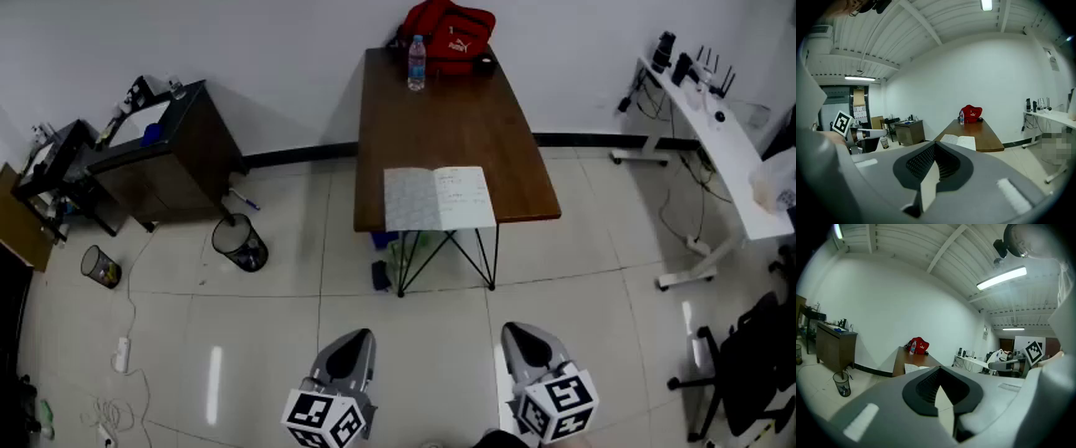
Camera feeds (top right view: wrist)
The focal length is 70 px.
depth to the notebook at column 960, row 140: 544 mm.
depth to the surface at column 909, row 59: 1905 mm.
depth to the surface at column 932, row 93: 1602 mm.
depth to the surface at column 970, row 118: 1009 mm.
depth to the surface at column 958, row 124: 1038 mm.
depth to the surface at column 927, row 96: 1681 mm.
